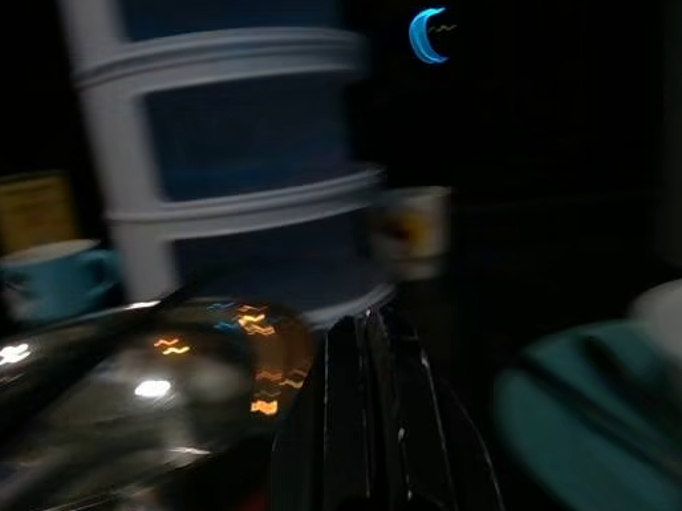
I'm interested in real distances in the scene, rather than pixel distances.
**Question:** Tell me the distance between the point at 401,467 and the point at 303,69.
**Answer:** 341 millimetres.

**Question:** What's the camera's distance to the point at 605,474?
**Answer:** 212 millimetres.

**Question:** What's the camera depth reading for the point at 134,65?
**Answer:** 357 millimetres.

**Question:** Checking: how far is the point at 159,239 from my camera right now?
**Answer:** 383 millimetres.

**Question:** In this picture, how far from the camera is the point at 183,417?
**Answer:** 232 millimetres.

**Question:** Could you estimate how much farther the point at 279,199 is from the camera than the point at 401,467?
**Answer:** 309 millimetres.

